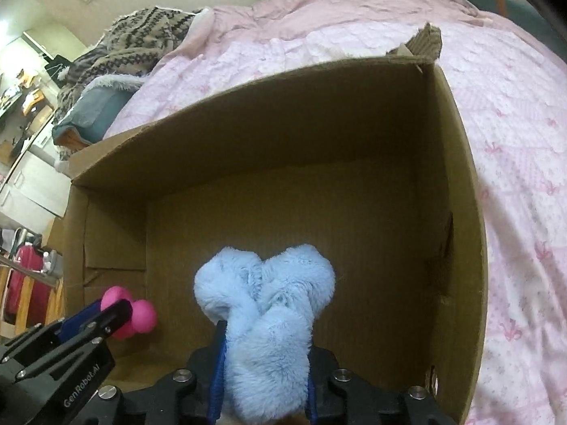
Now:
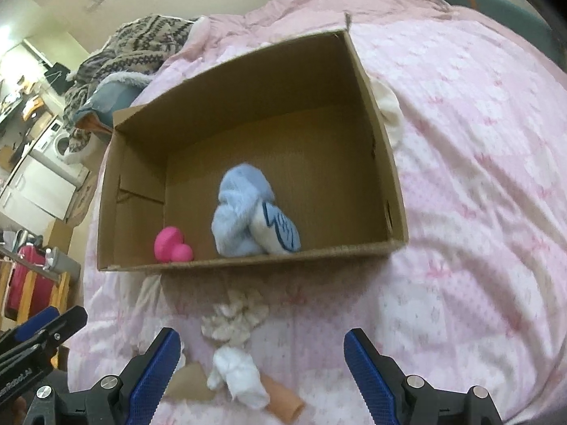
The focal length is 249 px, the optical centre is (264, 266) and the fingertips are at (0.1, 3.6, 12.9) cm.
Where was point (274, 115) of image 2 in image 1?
[291, 163]
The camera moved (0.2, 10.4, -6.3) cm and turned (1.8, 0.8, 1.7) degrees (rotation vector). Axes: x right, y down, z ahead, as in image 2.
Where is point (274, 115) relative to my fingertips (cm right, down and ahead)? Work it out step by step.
Same point in image 1: (291, 163)
Lens distortion: too large to triangulate
Estimated depth ~ 25.6 cm
Right of the camera ~ 1.3 cm
Down from the camera ~ -17.9 cm
Offset = (right, down, depth) - fingertips = (1.3, -17.9, 25.6) - (0.1, 3.6, 12.9) = (1.2, -21.5, 12.7) cm
Between the fingers? no
